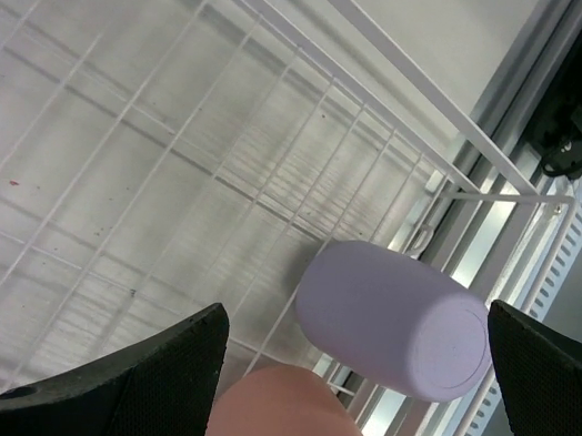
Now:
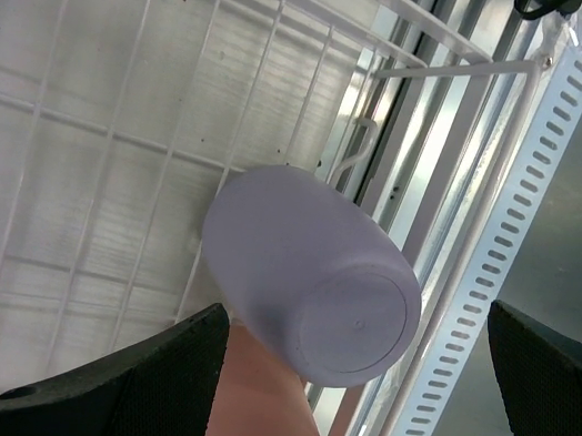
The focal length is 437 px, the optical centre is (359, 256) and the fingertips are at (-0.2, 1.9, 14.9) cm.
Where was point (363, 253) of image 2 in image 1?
[452, 295]
